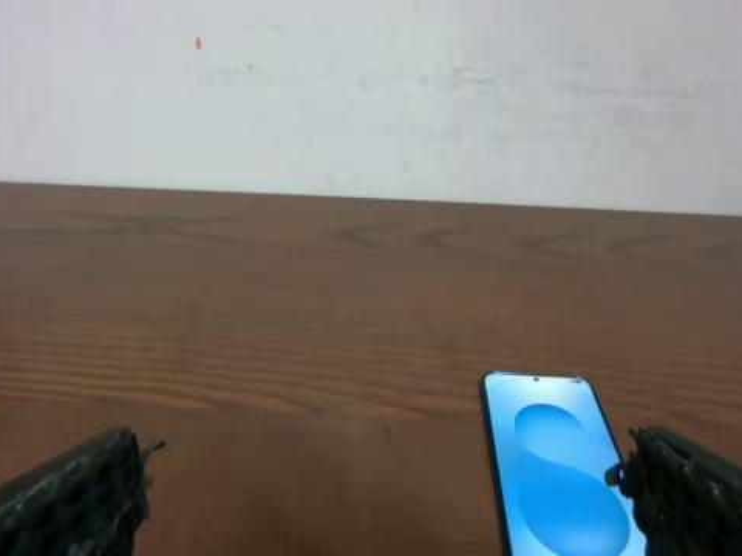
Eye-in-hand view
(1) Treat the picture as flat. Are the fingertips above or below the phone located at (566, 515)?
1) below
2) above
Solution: 2)
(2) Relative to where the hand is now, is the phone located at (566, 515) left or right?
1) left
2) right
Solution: 2)
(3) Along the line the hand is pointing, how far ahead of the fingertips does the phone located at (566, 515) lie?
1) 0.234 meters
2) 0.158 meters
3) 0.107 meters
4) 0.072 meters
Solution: 3)
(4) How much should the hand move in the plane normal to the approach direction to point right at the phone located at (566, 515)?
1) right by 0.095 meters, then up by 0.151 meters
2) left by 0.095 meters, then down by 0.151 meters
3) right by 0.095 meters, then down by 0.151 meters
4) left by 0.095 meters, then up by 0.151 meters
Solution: 3)
